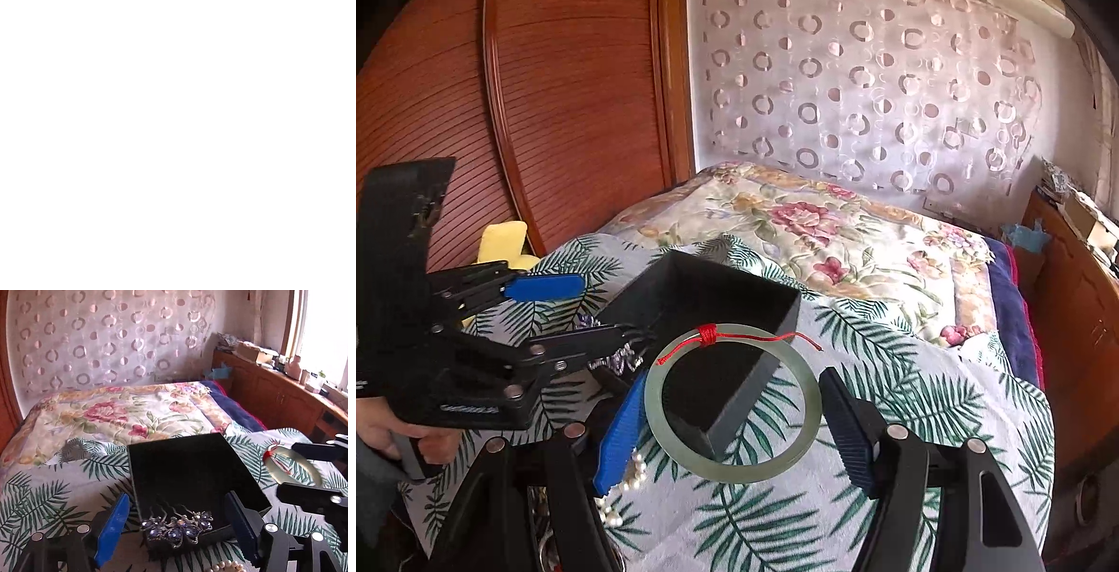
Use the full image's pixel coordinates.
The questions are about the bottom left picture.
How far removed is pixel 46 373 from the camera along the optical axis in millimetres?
1433

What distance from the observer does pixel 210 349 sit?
1.99 meters

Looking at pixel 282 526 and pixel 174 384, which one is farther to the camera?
pixel 174 384

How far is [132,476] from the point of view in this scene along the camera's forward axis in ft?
0.53

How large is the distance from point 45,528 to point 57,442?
649mm

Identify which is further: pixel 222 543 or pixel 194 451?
pixel 194 451

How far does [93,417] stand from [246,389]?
4.765 ft

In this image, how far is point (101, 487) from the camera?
0.696ft

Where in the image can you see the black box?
(192, 467)

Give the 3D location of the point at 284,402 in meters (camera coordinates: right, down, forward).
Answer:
(0.922, -0.267, 1.213)

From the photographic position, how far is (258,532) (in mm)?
65

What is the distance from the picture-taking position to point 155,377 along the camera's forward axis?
2000 mm

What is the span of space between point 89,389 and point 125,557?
1959mm

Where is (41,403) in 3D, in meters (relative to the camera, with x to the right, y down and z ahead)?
(-0.918, -0.220, 0.920)

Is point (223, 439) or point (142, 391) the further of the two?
point (142, 391)

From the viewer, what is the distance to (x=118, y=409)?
3.201ft

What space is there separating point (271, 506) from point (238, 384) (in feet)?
5.91

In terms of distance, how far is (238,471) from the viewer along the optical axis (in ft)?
0.62

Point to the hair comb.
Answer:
(177, 529)
